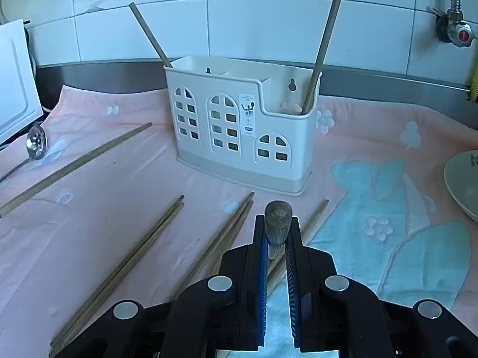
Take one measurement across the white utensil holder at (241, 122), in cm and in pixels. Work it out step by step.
Real size ≈ 15.5 cm
Edges: (229, 179), (245, 61)
Size in the image = √((245 − 229)² + (179 − 61)²) = 119 px
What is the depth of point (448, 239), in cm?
29.5
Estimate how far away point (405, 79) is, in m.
0.434
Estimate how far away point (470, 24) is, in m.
0.371
